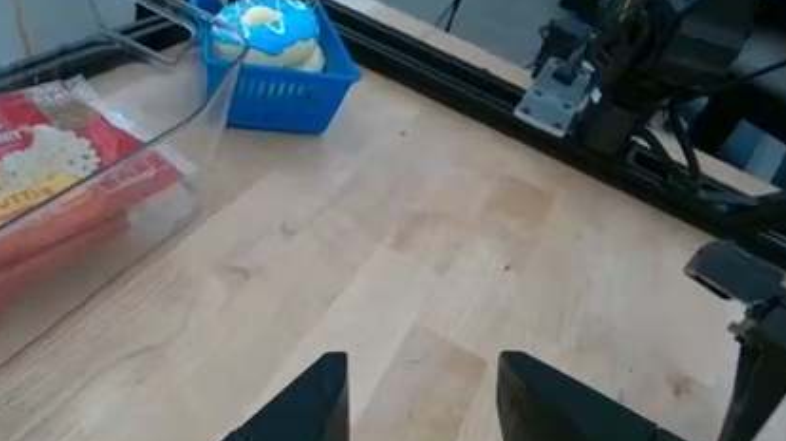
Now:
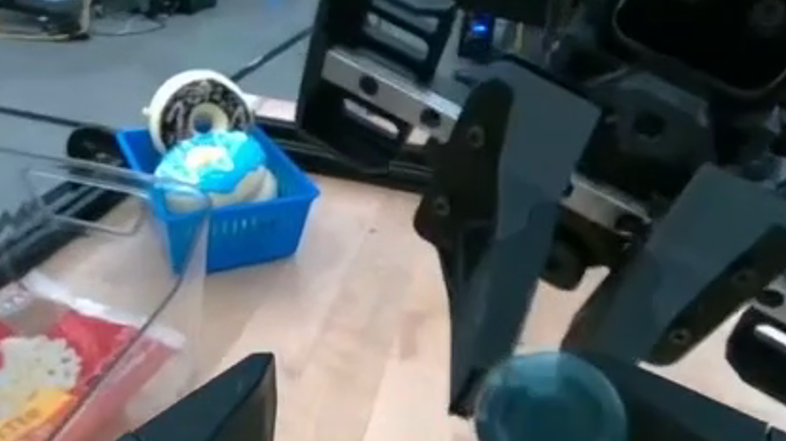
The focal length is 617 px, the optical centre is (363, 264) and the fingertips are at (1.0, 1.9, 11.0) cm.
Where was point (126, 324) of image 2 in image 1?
[146, 141]
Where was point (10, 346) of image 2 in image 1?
[41, 132]
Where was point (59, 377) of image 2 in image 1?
[77, 168]
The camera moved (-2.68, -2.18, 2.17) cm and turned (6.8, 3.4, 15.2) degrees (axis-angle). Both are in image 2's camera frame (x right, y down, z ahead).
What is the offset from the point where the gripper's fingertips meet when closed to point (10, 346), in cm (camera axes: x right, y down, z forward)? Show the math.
Match in image 1: (41, 132)
Lens distortion: small
Without the rotation = (41, 132) rotated by (-6.8, -3.4, -15.2) degrees = (-18, 298)
Parallax in y = 298 - 346 = -48 px
Pixels from centre = 298 - 264 = 34 px
Depth = (focal length · move down - pixels from centre · move ahead) / parallax = (617 · (-2.18) - 34 · 2.17) / (-48) = (-1345.06 - 73.78) / (-48) = -1418.84 / (-48) = 29.6 cm
Right of the camera ≈ -17.1 cm
Down from the camera ≈ 4.0 cm
From the fingertips = (right, down, depth) - fingertips = (-17.1, 4.0, 29.6) - (1.0, 1.9, 11.0) = (-18.1, 2.1, 18.6) cm
Between the fingers? no
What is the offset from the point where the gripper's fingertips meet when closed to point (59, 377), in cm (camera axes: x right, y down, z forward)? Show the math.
Match in image 1: (77, 168)
Lens distortion: small
Without the rotation = (77, 168) rotated by (-6.8, -3.4, -15.2) degrees = (27, 324)
Parallax in y = 324 - 377 = -53 px
Pixels from centre = 324 - 264 = 60 px
Depth = (focal length · move down - pixels from centre · move ahead) / parallax = (617 · (-2.18) - 60 · 2.17) / (-53) = (-1345.06 - 130.2) / (-53) = -1475.26 / (-53) = 27.8 cm
Right of the camera ≈ -13.9 cm
Down from the camera ≈ 5.1 cm
From the fingertips = (right, down, depth) - fingertips = (-13.9, 5.1, 27.8) - (1.0, 1.9, 11.0) = (-14.9, 3.2, 16.8) cm
Between the fingers? no
